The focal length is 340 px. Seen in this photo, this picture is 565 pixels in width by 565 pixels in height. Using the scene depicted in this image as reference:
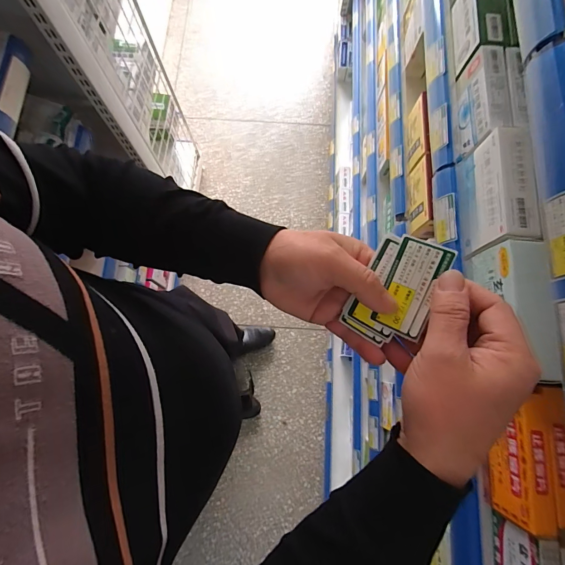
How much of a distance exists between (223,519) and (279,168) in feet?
4.69

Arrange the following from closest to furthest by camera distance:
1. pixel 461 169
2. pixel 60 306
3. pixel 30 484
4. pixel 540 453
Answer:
pixel 30 484, pixel 60 306, pixel 540 453, pixel 461 169

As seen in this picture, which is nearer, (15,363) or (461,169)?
(15,363)

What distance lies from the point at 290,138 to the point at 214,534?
5.427 ft

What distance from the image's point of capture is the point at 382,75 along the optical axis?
96.9cm

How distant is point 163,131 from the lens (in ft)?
3.47

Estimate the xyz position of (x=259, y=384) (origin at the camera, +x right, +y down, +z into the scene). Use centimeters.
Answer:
(-8.9, 39.6, 131.7)

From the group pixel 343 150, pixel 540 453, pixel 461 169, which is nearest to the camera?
pixel 540 453

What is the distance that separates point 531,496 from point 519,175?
1.132 feet

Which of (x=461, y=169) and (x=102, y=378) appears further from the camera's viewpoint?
(x=461, y=169)

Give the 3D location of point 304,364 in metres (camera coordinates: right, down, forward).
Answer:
(0.089, 0.323, 1.336)

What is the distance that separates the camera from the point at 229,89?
5.363 ft

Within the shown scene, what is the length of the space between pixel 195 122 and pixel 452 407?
1.67 meters

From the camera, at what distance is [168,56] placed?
164.2cm

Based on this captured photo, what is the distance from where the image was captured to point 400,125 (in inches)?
30.15

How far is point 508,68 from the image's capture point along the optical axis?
0.45 meters

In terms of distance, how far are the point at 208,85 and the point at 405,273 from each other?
1.72m

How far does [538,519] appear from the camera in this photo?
1.064 feet

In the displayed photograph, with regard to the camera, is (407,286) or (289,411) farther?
(289,411)

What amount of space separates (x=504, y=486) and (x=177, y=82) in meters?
1.85

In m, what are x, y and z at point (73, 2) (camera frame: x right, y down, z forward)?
(-0.360, -0.482, 0.584)

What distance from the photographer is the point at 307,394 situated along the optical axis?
1.31 meters

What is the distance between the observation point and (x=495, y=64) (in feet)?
1.48
